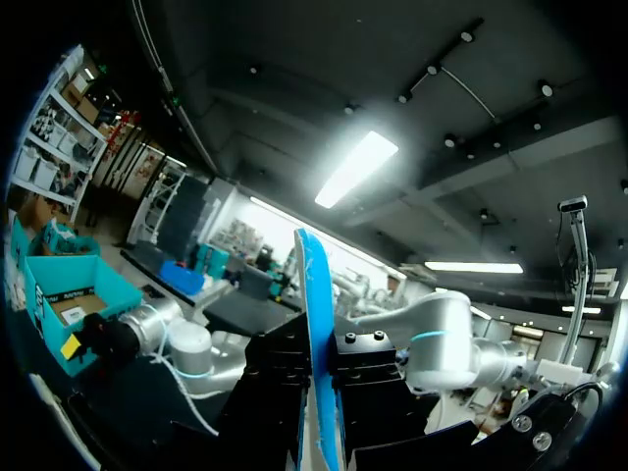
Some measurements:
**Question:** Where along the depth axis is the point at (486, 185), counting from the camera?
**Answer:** Around 188.9 centimeters

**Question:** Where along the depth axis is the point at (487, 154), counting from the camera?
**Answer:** Around 131.7 centimeters

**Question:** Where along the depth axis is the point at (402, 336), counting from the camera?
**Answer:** Around 33.3 centimeters

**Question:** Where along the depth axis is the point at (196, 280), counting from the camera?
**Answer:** Around 134.6 centimeters

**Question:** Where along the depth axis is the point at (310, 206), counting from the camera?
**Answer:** Around 466.3 centimeters

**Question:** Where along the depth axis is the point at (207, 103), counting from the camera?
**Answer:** Around 263.2 centimeters

